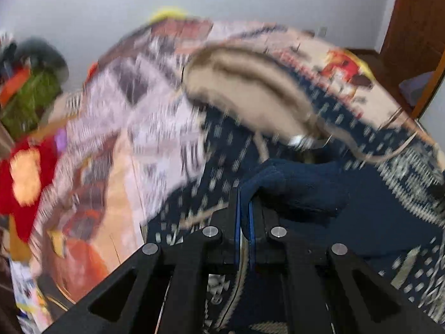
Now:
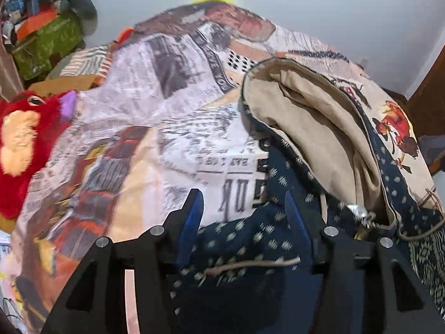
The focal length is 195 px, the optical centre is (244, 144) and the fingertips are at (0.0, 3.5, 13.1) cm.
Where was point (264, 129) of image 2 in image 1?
[197, 100]
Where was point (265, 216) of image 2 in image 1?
[213, 163]
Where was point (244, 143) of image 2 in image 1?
[188, 115]
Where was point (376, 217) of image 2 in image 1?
[314, 141]
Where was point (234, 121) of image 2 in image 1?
[181, 104]
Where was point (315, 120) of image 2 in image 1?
[245, 81]
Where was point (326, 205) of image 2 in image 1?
[264, 141]
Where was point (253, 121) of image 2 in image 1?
[190, 97]
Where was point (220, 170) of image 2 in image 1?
[174, 140]
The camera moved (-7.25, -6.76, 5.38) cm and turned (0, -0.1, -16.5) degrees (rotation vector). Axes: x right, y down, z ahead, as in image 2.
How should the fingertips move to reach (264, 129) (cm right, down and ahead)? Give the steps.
Match in image 1: (197, 100)
Lens distortion: small
Without the rotation = (197, 100) rotated by (0, 0.1, 16.5) degrees = (212, 89)
Shift in x = 212 - 264 = -52 px
Pixels from centre = 212 - 244 = -32 px
Depth = (focal length · move right - pixels from centre · move ahead) / shift = (195 · (-7.25) - (-32) · 5.38) / (-52) = (-1413.75 - (-172.16)) / (-52) = -1241.59 / (-52) = 23.9 cm
Right of the camera = (x - centre x) · depth / focal length = (264 - 244) · 23.9 / 195 = 2.5 cm
Down from the camera = (y - centre y) · depth / focal length = (129 - 144) · 23.9 / 195 = -1.8 cm
Offset = (right, down, depth) - fingertips = (2.5, -1.8, 23.9) - (0.0, 3.5, 13.1) = (2.5, -5.3, 10.8) cm
Would closing now pinch that exact spot? no
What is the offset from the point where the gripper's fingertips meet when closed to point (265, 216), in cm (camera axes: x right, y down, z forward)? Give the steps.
Match in image 1: (213, 163)
Lens distortion: small
Without the rotation = (213, 163) rotated by (0, 0.1, 16.5) degrees = (209, 153)
Shift in y = 153 - 216 = -63 px
Pixels from centre = 153 - 144 = 9 px
Depth = (focal length · move down - pixels from centre · move ahead) / shift = (195 · (-6.76) - 9 · 5.38) / (-63) = (-1318.2 - 48.42) / (-63) = -1366.62 / (-63) = 21.7 cm
Right of the camera ≈ 2.5 cm
Down from the camera ≈ 8.4 cm
Offset = (right, down, depth) - fingertips = (2.5, 8.4, 21.7) - (0.0, 3.5, 13.1) = (2.5, 4.9, 8.6) cm
Would closing now pinch that exact spot? no
